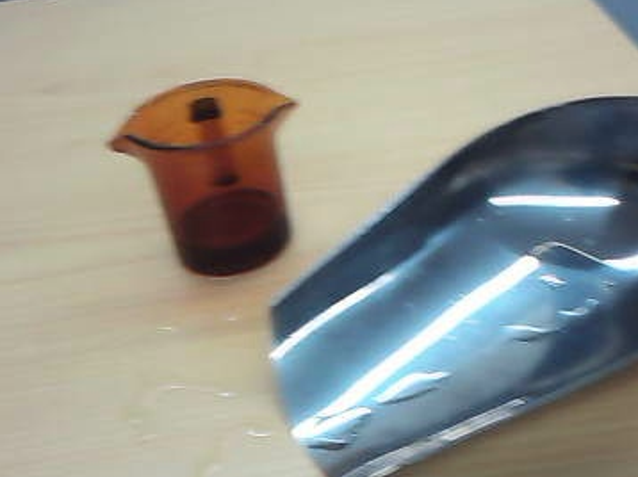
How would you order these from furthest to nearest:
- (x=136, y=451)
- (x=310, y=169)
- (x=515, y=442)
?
1. (x=310, y=169)
2. (x=136, y=451)
3. (x=515, y=442)

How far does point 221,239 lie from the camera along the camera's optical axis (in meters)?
0.326

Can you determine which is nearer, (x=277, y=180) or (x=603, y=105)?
(x=603, y=105)

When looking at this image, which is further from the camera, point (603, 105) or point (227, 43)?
point (227, 43)

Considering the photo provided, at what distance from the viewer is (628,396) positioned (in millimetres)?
253

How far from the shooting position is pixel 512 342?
26.5 centimetres

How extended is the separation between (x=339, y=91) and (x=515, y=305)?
22.4 centimetres

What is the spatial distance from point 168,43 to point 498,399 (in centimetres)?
38.9

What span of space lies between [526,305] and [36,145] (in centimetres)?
29.8

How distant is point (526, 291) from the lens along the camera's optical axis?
278 millimetres

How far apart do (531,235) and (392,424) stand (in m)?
0.092

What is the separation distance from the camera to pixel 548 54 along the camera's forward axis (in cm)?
46.5

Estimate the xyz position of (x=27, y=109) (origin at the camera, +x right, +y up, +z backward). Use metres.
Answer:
(-0.169, 0.075, -0.497)

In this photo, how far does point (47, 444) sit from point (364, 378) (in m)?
0.108

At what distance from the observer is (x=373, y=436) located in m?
0.246

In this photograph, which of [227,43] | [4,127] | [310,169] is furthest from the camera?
[227,43]

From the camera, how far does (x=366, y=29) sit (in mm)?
533

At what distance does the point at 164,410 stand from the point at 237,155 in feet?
0.313

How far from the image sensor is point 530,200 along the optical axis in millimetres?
300

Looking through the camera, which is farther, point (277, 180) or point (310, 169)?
point (310, 169)

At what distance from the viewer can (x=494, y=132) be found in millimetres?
307

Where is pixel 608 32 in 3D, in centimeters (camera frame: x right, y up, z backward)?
(17.3, 12.3, -47.9)

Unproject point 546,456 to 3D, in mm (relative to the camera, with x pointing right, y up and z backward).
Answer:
(69, -66, -239)
